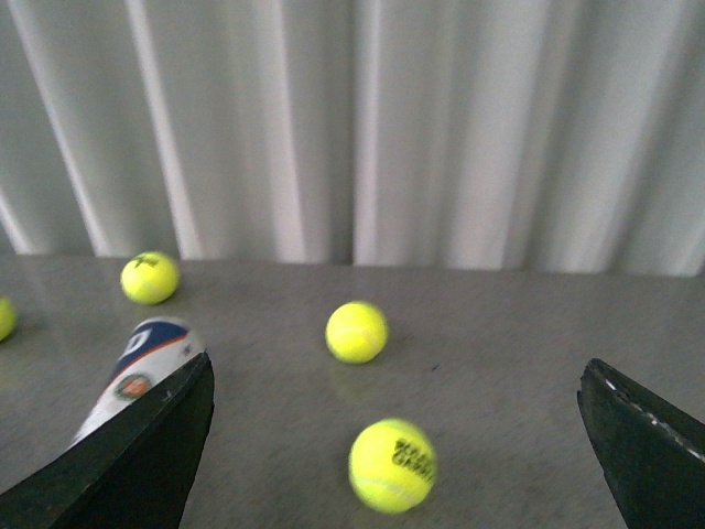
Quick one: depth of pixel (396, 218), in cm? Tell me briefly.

Along the camera's viewing axis, pixel (396, 218) is 66.5 cm out.

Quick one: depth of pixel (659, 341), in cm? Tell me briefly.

Along the camera's viewing axis, pixel (659, 341) is 55.1 cm out.

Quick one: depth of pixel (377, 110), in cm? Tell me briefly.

Along the camera's viewing axis, pixel (377, 110) is 56.6 cm out.

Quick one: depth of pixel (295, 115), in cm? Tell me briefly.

Along the camera's viewing axis, pixel (295, 115) is 57.7 cm out.

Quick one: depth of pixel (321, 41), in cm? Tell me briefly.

Along the camera's viewing axis, pixel (321, 41) is 54.4 cm out.

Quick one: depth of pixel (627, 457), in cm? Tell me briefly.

Along the camera's viewing axis, pixel (627, 457) is 8.4 cm out.

